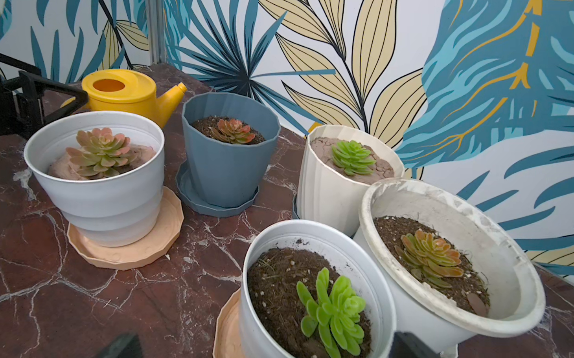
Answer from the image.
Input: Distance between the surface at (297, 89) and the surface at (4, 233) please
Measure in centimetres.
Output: 55.9
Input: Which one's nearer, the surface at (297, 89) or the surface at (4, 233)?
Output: surface at (4, 233)
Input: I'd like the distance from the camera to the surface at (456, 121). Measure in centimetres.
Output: 51.6
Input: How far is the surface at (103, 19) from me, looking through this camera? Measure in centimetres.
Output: 62.2
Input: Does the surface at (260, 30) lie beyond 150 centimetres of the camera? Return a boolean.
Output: false
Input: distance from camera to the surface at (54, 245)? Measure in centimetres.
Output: 29.3
